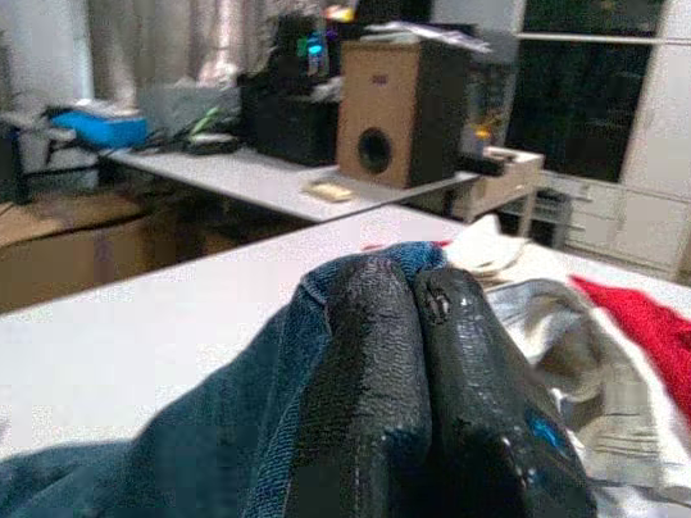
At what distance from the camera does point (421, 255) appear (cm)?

Around 10.9 centimeters.

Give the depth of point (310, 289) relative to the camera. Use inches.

Around 4.4 inches.

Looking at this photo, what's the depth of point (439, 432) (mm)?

Depth: 60 millimeters.

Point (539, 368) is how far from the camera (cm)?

42.1 centimeters.

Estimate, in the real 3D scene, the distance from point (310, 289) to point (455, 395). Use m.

0.056 meters or so.

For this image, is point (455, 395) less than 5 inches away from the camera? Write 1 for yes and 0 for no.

1

